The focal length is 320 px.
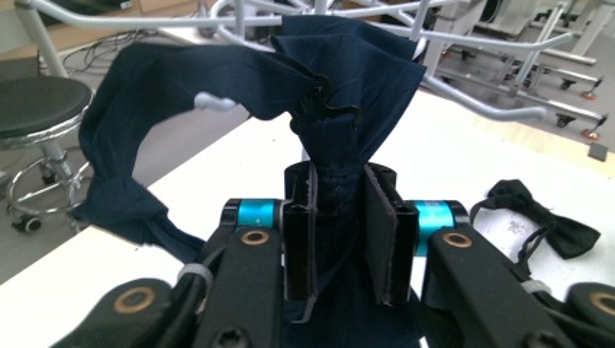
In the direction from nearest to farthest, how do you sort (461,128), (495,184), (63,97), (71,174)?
(495,184) < (461,128) < (63,97) < (71,174)

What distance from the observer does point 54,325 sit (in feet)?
0.749

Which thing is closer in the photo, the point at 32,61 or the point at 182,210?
the point at 182,210

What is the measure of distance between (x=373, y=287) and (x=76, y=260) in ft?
0.992

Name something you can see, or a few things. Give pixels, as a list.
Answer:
- navy bow tie (348, 80)

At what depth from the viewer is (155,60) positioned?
0.093 m

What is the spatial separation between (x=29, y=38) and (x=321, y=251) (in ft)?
6.117

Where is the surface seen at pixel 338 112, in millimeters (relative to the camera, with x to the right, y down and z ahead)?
(9, -16, 83)

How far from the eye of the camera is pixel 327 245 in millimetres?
89

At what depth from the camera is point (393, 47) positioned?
0.098 m

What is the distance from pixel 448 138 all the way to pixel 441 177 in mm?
88

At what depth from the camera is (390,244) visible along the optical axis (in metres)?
0.073

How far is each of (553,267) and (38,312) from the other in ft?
1.445

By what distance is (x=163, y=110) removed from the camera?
0.095 m

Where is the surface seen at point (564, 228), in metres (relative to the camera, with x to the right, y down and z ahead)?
(0.256, 0.055, 0.308)

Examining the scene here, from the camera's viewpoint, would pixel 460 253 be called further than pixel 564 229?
No

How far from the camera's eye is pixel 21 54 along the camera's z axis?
1726 millimetres

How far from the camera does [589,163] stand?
43.7cm
